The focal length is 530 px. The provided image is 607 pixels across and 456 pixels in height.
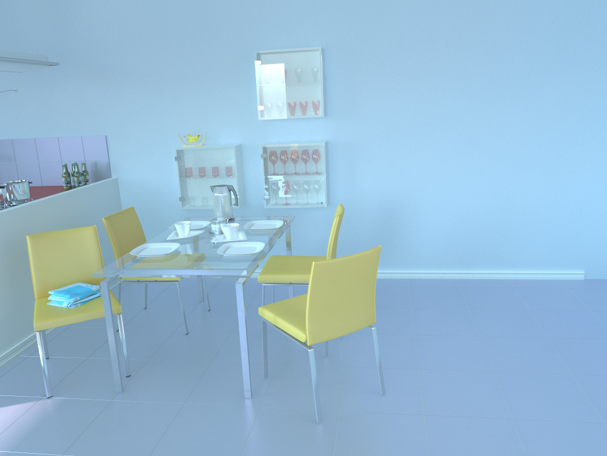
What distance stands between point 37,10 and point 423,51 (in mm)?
2784

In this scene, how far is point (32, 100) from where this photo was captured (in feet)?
13.1

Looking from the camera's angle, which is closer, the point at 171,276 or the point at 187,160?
the point at 171,276

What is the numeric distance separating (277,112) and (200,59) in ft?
2.31

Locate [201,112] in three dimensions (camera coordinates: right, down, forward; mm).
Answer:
(-739, -838, 3819)

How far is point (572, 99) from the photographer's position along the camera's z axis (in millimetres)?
3426

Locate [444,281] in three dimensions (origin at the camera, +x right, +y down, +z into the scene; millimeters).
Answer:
(1014, 385, 3769)

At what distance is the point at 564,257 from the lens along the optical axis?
12.1ft

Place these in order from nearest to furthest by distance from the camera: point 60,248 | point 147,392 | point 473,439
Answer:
point 473,439 → point 147,392 → point 60,248

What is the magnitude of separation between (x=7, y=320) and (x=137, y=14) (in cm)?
223

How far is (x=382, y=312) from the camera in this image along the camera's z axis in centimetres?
328

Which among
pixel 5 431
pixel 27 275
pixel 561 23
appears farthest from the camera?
pixel 561 23

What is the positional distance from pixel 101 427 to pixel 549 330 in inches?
92.5

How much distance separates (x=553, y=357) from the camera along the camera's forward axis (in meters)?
2.64

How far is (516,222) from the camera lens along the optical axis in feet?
12.0

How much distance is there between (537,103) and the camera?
346 centimetres

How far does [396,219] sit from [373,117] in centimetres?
74

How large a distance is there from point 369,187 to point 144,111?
1.74m

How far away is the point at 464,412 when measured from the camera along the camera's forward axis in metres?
2.21

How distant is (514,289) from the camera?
3.56 meters

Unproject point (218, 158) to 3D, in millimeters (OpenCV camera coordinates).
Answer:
(-601, -492, 3717)

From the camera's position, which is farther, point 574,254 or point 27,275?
point 574,254

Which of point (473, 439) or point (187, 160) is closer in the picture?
point (473, 439)
